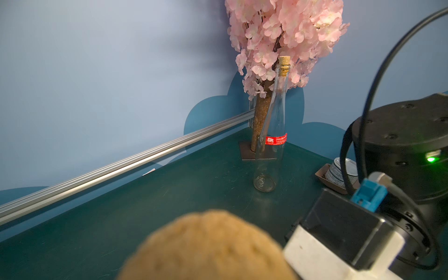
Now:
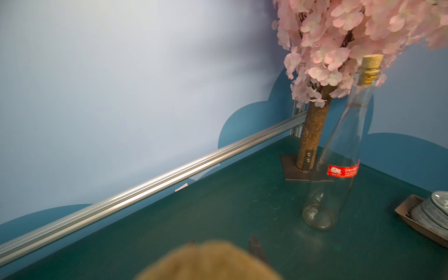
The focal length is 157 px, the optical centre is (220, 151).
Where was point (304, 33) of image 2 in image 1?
[248, 39]
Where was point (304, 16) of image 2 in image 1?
[248, 26]
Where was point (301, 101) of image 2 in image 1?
[251, 94]
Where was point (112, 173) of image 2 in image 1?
[75, 156]
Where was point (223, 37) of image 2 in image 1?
[185, 35]
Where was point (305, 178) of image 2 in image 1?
[256, 158]
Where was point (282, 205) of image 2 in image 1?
[238, 178]
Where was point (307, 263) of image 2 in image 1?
[255, 214]
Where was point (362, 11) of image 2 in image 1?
[280, 27]
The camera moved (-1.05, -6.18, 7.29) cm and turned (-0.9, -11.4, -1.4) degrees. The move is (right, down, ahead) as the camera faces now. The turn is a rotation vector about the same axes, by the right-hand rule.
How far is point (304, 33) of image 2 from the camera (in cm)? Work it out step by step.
In image 1: (248, 39)
Lens distortion: small, but non-square pixels can throw off triangulation
Estimated depth ~ 34.5 cm
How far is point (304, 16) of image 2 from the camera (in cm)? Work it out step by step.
In image 1: (248, 26)
Lens distortion: small, but non-square pixels can throw off triangulation
Estimated depth ~ 33.6 cm
